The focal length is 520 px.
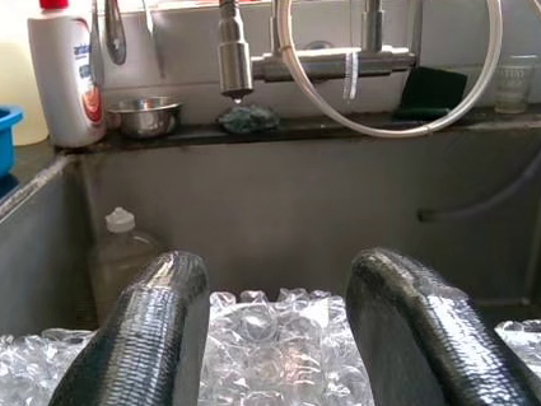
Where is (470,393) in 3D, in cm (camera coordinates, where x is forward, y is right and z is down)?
(5.8, 2.3, 2.2)

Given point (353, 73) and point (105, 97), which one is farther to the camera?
point (105, 97)

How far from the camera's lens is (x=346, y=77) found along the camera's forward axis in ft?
1.670

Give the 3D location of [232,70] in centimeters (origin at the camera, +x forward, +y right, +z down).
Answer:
(36.3, -2.7, -9.3)

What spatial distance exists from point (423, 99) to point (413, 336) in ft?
1.819

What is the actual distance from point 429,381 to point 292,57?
48.9 cm

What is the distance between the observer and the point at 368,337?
9.1 centimetres

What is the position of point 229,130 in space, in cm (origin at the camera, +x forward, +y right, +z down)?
(55.6, -4.5, -7.8)

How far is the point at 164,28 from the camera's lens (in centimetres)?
56.7

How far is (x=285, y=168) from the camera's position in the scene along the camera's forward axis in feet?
1.859

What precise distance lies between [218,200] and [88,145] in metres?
0.155

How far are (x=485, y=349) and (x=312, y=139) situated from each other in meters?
0.491

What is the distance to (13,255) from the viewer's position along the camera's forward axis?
383 mm

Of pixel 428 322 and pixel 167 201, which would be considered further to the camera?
pixel 167 201

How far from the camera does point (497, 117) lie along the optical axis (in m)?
0.561

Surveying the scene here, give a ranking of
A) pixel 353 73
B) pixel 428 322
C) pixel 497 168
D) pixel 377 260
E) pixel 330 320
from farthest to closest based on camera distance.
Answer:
pixel 497 168
pixel 353 73
pixel 330 320
pixel 377 260
pixel 428 322

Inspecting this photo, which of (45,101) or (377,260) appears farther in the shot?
(45,101)

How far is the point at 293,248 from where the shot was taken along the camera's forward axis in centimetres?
59.9

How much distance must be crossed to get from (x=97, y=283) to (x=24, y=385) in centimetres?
40.9

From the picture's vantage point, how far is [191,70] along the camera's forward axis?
0.578m

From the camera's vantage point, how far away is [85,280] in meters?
0.518

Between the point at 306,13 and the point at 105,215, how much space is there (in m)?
0.319

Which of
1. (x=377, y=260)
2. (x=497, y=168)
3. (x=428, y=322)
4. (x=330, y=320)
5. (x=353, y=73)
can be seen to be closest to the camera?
(x=428, y=322)
